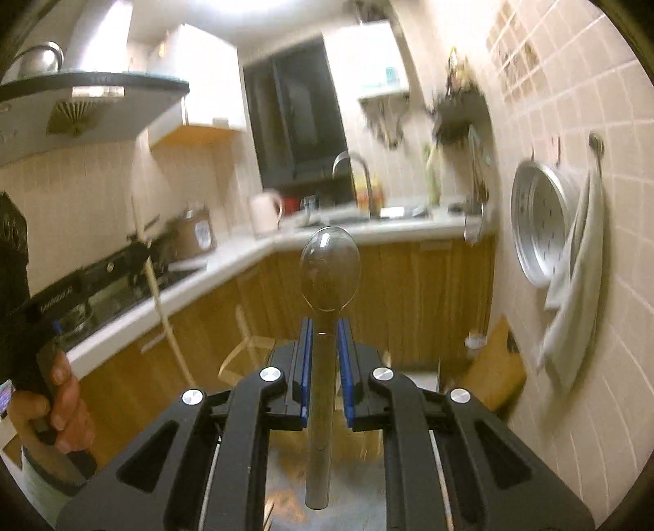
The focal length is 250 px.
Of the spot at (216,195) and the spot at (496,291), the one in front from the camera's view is the spot at (496,291).
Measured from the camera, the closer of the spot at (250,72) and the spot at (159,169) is the spot at (159,169).
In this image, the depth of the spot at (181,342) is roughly 70.1 cm.
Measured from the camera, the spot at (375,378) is 7.7 cm away.
